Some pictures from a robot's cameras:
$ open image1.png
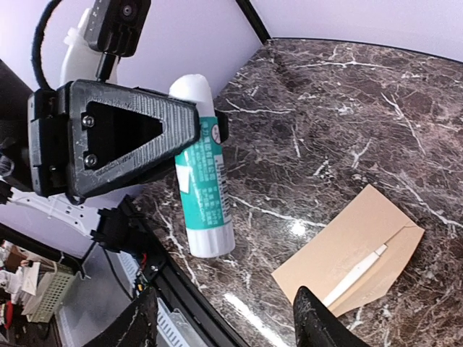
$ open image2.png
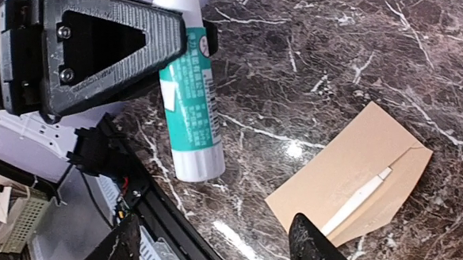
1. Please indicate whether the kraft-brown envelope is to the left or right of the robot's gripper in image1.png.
right
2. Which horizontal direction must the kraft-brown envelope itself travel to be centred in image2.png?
left
